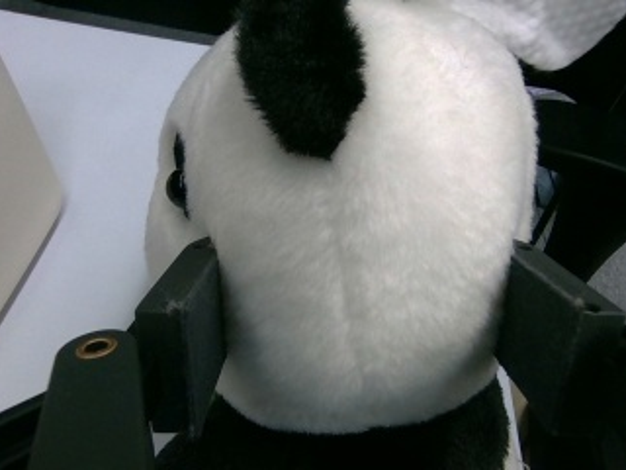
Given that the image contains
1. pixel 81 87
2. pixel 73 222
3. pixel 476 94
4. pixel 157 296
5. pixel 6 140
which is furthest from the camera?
pixel 81 87

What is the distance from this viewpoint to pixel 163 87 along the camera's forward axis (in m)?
0.388

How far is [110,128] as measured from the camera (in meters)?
0.351

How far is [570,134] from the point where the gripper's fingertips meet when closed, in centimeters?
33.5

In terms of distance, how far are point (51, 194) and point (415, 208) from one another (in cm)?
27.6

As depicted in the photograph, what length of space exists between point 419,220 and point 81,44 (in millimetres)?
454

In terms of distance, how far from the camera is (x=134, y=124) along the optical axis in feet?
1.169

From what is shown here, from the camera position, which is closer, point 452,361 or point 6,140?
point 452,361

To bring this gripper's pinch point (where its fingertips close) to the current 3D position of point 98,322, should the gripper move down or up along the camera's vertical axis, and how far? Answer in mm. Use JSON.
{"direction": "down", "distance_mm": 45}

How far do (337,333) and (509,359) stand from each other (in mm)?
36

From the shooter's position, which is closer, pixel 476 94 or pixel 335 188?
pixel 335 188

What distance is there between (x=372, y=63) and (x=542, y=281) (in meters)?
0.049

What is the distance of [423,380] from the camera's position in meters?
0.082

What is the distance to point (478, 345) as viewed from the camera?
8.5 cm

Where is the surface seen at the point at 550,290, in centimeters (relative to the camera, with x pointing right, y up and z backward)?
(4.1, -1.0, -7.2)

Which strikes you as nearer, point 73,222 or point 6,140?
point 6,140

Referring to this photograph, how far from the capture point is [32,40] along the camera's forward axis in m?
0.409

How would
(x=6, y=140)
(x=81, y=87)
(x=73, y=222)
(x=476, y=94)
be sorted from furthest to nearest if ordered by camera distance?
1. (x=81, y=87)
2. (x=73, y=222)
3. (x=6, y=140)
4. (x=476, y=94)

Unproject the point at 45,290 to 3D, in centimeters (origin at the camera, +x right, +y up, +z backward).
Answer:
(-16.5, -3.5, -26.4)

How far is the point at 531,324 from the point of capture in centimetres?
7.7

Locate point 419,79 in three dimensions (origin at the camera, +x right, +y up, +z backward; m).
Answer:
(0.020, 0.029, -0.078)

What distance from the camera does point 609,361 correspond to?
0.067 metres

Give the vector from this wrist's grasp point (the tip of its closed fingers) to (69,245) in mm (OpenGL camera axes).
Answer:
(-173, 0, -170)

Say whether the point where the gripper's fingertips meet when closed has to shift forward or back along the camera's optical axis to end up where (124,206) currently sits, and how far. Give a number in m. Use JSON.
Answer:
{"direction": "forward", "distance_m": 0.193}

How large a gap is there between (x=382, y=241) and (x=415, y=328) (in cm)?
1.8

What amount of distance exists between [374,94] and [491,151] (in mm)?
32

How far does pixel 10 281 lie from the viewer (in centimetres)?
25.0
